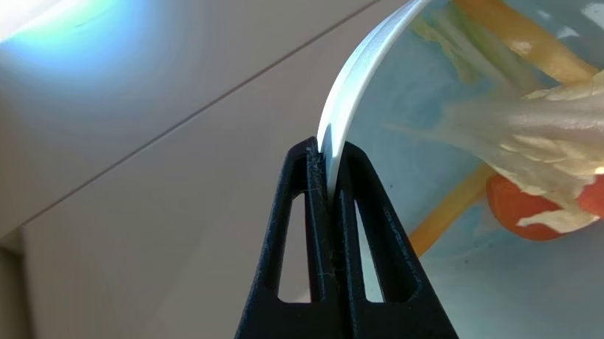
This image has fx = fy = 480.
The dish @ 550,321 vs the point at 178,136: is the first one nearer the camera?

Yes

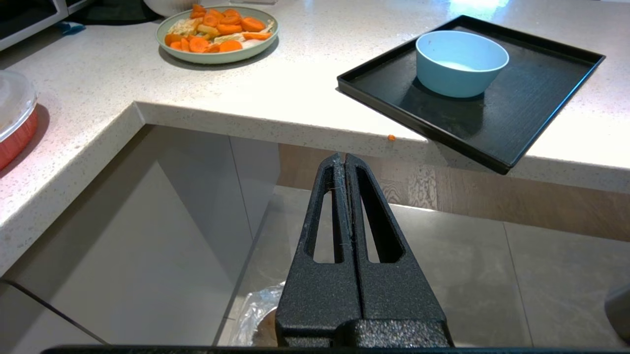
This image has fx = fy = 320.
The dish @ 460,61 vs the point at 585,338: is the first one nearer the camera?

Yes

